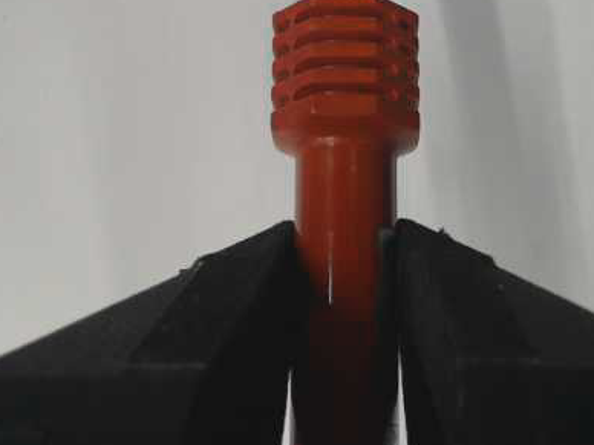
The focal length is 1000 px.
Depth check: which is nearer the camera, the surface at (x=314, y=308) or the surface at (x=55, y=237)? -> The surface at (x=314, y=308)
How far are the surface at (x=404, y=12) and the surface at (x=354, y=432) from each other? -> 0.065 metres
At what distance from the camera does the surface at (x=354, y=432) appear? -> 0.144 metres
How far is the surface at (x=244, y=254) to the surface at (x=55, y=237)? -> 0.102 metres
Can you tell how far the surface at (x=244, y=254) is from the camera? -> 0.130 metres
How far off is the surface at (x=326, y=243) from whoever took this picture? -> 0.150 metres
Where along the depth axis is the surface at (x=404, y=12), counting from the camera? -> 0.156 metres
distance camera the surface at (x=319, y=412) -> 0.145 metres
